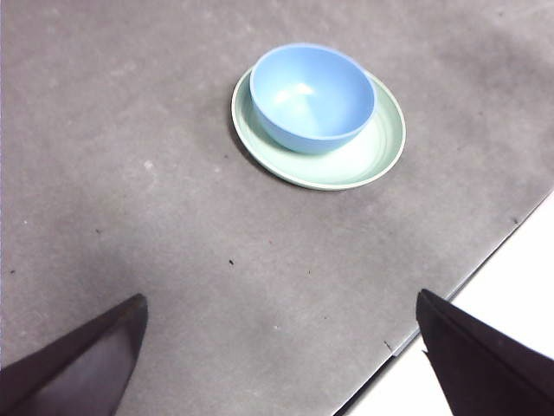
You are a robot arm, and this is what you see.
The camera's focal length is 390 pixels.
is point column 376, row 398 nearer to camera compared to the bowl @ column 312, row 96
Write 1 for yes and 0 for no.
1
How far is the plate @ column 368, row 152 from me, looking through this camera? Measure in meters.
Somewhere near 0.462 meters.
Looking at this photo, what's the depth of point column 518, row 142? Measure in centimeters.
Maybe 51.0 centimeters.
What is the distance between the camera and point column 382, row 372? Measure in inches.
I'd say 13.4 inches.
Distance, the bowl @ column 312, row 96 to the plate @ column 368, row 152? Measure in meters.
Roughly 0.095 meters.
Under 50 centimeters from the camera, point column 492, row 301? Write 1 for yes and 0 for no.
1
